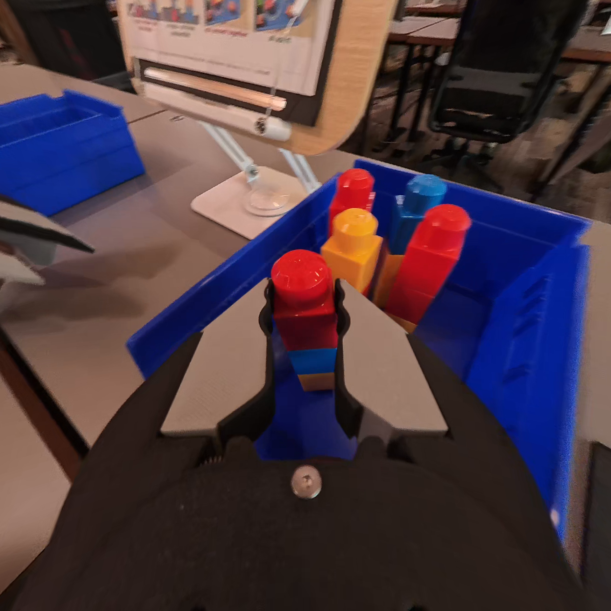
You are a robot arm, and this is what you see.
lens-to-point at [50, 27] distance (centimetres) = 126.5
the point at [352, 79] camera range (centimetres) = 18.5
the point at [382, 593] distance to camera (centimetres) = 3.8
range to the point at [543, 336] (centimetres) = 16.9
